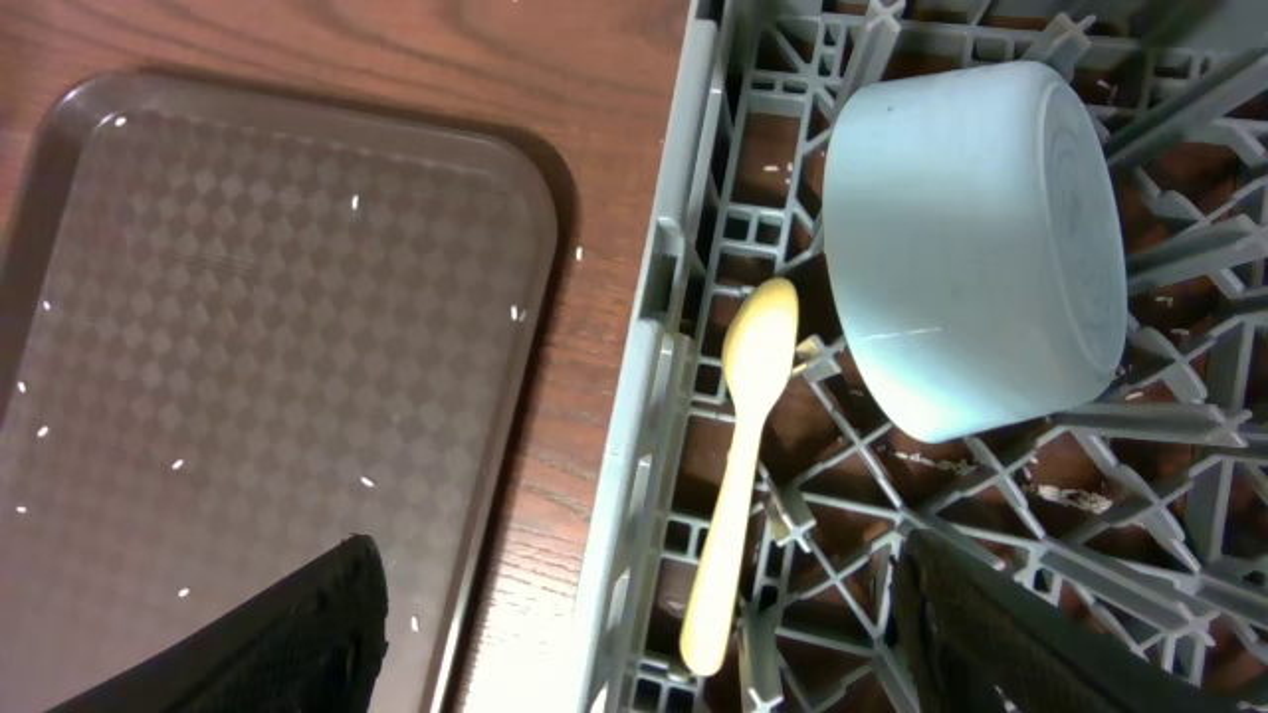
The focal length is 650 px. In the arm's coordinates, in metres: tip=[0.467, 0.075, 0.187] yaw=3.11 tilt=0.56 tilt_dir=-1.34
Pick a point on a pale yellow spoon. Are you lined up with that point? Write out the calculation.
Pale yellow spoon: pixel (732, 476)
Where the gripper would land: (700, 483)
Error right in the image ≈ 0.014 m
Error up in the image ≈ 0.005 m
Image right, in the arm's axes = (cos(yaw), sin(yaw)) = (cos(3.11), sin(3.11)) = (-1.000, 0.032)
Image up, in the arm's axes = (-sin(yaw), cos(yaw)) = (-0.032, -1.000)
Move = error right · image right + error up · image up = 0.014 · (-1.000, 0.032) + 0.005 · (-0.032, -1.000) = (-0.014, -0.005) m
New position = tip + move = (0.467, 0.075) + (-0.014, -0.005) = (0.453, 0.070) m
Distance to move = √((-0.014)² + (-0.005)²) = 0.015 m
Lined up (within 0.02 m)? 0.015 < 0.02, so yes
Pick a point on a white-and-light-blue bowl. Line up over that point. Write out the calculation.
White-and-light-blue bowl: pixel (971, 236)
Where the gripper would land: (700, 483)
Error right in the image ≈ 0.075 m
Error up in the image ≈ 0.071 m
Image right, in the arm's axes = (cos(yaw), sin(yaw)) = (cos(3.11), sin(3.11)) = (-1.000, 0.032)
Image up, in the arm's axes = (-sin(yaw), cos(yaw)) = (-0.032, -1.000)
Move = error right · image right + error up · image up = 0.075 · (-1.000, 0.032) + 0.071 · (-0.032, -1.000) = (-0.077, -0.069) m
New position = tip + move = (0.467, 0.075) + (-0.077, -0.069) = (0.390, 0.006) m
Distance to move = √((-0.077)² + (-0.069)²) = 0.103 m
Lined up before the move (within 0.02 m)? 0.103 ≥ 0.02, so no
